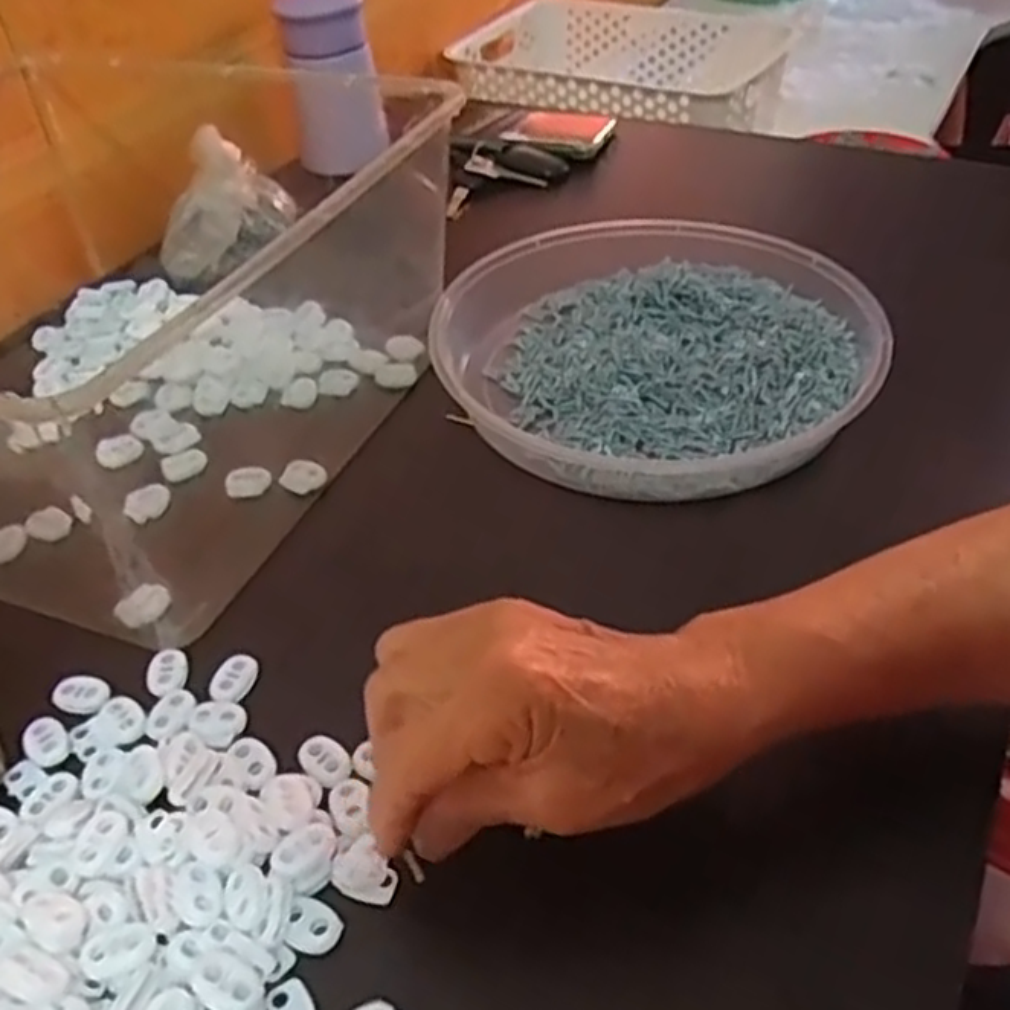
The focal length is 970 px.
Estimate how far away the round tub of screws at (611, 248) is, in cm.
52.1
